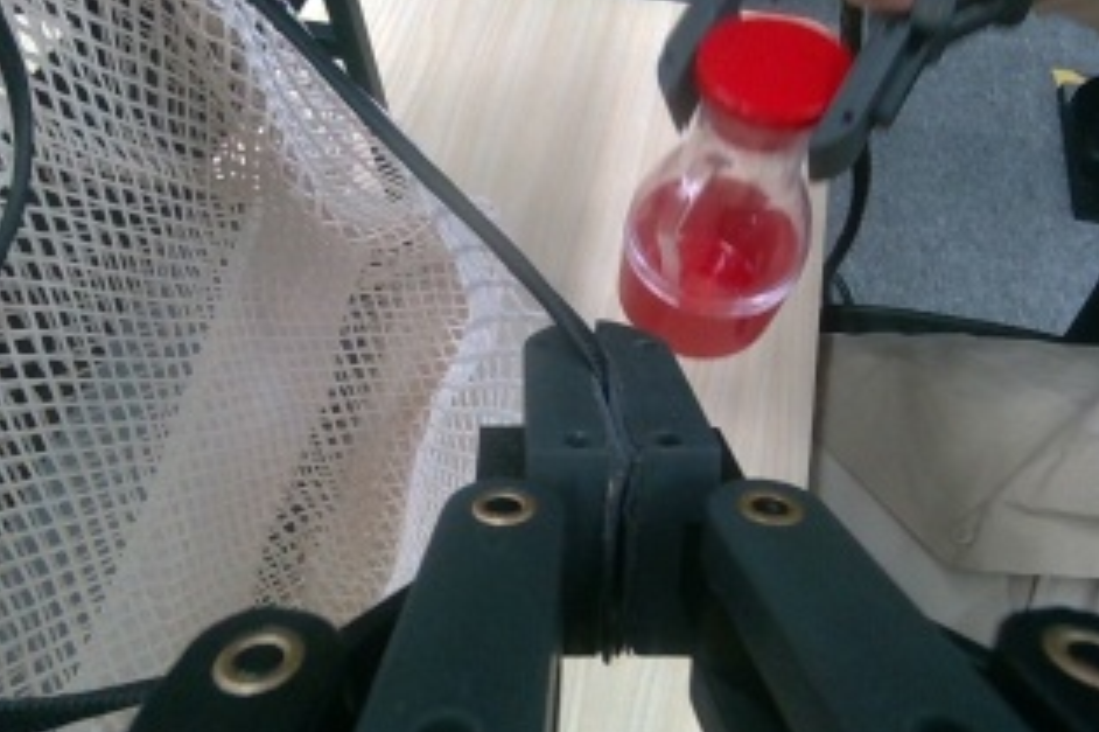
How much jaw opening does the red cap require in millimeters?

40

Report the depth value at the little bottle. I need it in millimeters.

245

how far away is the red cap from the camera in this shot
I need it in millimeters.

207

